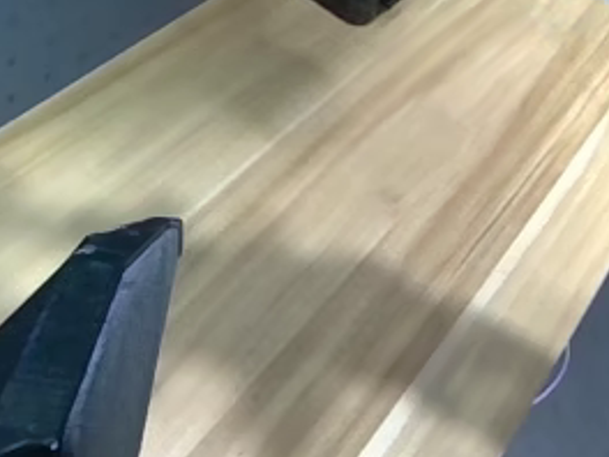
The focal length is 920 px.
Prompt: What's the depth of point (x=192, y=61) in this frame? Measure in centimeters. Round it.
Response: 54

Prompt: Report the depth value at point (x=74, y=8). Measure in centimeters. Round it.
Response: 43

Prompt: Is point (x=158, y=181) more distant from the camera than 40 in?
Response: nope

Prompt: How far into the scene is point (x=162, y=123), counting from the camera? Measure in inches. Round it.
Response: 20

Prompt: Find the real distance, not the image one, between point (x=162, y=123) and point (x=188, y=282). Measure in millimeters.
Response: 103

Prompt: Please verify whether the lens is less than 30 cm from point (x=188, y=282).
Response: nope

